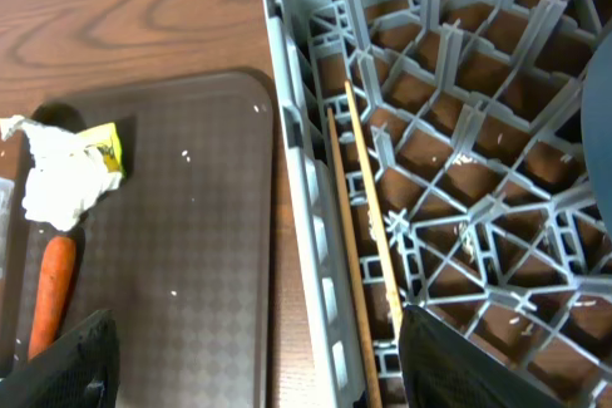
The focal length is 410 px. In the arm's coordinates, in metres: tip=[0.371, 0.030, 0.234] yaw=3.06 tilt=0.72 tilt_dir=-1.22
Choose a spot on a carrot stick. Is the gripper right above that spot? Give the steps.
Carrot stick: pixel (59, 252)
Where the gripper would land: (369, 299)
Gap right in the image ≈ -0.292 m
Gap up in the image ≈ 0.037 m
Image right, in the arm's axes = (cos(yaw), sin(yaw)) = (cos(3.06), sin(3.06)) = (-0.997, 0.082)
Image up, in the arm's axes = (-sin(yaw), cos(yaw)) = (-0.082, -0.997)
Move = gap right × image right + gap up × image up = -0.292 × (-0.997, 0.082) + 0.037 × (-0.082, -0.997) = (0.288, -0.061) m
Target = tip + move = (0.371, 0.030) + (0.288, -0.061) = (0.659, -0.031) m
Length of the move = √(0.288² + (-0.061)²) = 0.294 m
Lined up (within 0.02 m)? 0.294 ≥ 0.02, so no
